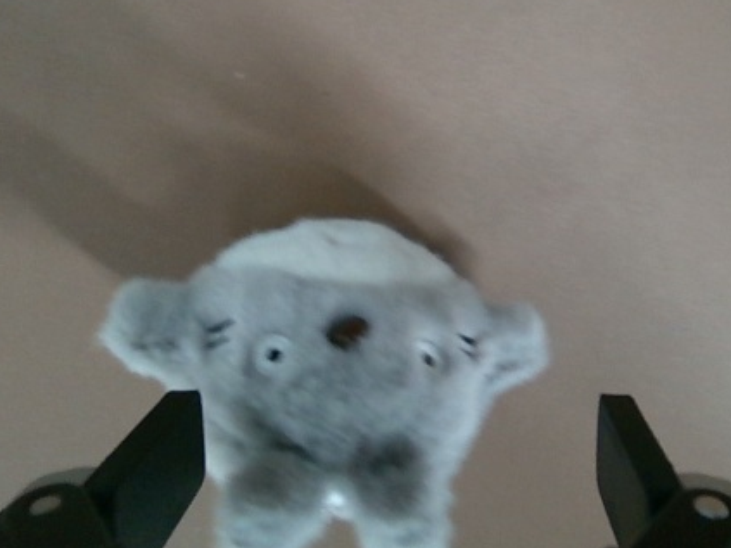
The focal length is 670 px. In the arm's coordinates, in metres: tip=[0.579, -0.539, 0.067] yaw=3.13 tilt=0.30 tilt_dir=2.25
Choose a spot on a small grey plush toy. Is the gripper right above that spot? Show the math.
Small grey plush toy: at (346, 362)
Spot straight below the gripper: (398, 423)
Error right in the image ≈ -0.011 m
Error up in the image ≈ 0.017 m
Image right, in the arm's axes = (cos(yaw), sin(yaw)) = (cos(3.13), sin(3.13)) = (-1.000, 0.012)
Image up, in the arm's axes = (-sin(yaw), cos(yaw)) = (-0.012, -1.000)
Move = error right × image right + error up × image up = -0.011 × (-1.000, 0.012) + 0.017 × (-0.012, -1.000) = (0.011, -0.017) m
Goal = tip + move = (0.579, -0.539) + (0.011, -0.017) = (0.590, -0.556) m
Length of the move = √(0.011² + (-0.017)²) = 0.02025 m
Lined up (within 0.02 m)? 0.02025 ≥ 0.02, so no
